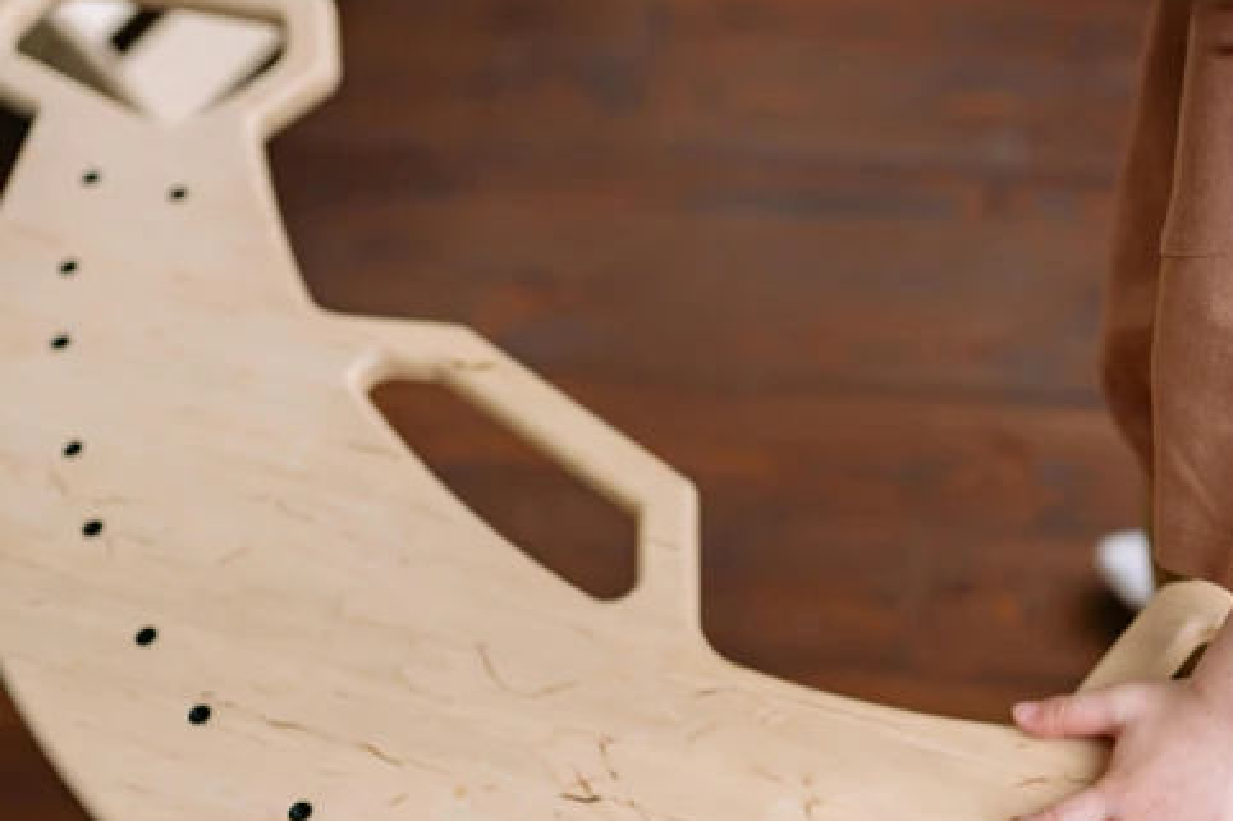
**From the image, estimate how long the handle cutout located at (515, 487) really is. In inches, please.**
4.3 inches.

